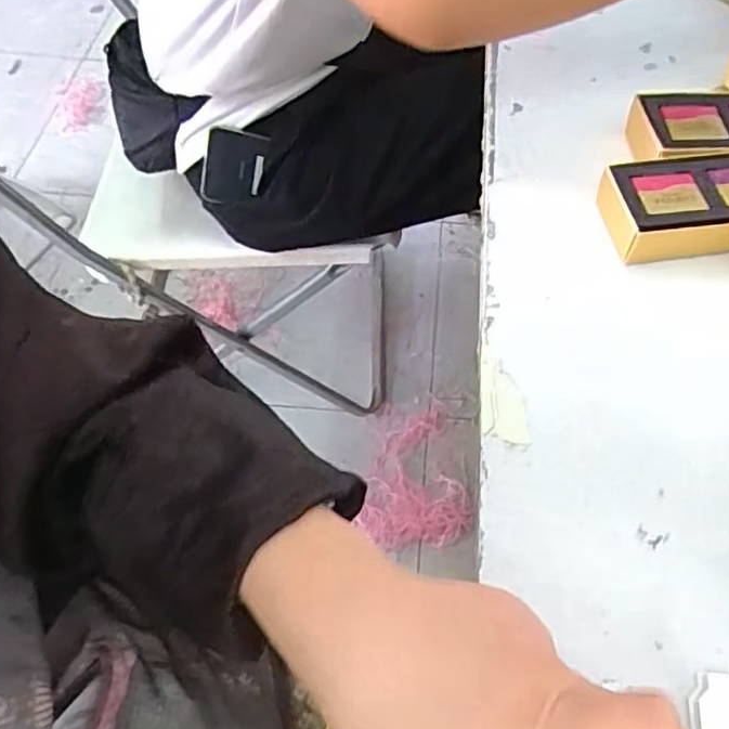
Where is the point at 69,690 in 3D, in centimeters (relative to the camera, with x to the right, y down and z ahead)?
(-12.7, 14.2, 32.2)

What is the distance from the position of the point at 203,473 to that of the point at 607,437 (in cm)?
19.7

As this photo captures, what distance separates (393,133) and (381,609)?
21.00 inches

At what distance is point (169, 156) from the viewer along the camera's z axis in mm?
768

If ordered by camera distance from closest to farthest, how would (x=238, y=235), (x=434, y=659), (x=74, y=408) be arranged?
(x=434, y=659) → (x=74, y=408) → (x=238, y=235)

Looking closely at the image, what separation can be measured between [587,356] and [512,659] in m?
0.189

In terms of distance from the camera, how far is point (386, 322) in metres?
1.274

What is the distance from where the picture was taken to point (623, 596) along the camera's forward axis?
11.55 inches

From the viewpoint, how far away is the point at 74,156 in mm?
1696

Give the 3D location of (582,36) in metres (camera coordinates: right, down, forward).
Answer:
(0.169, -0.254, 0.497)

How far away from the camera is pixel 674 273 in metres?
0.396

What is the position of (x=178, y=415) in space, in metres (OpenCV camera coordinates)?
(-0.074, 0.020, 0.287)

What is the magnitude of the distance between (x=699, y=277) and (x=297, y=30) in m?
0.413

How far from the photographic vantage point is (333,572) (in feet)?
0.804

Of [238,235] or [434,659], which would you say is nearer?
[434,659]

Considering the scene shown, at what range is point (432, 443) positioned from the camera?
3.810 feet

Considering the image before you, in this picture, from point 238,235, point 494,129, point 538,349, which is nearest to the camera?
point 538,349

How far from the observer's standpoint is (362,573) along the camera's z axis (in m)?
0.246

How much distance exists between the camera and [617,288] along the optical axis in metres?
0.391

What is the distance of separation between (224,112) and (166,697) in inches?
21.19

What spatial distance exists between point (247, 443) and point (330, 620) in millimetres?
79

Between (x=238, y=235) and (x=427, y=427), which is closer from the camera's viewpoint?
(x=238, y=235)
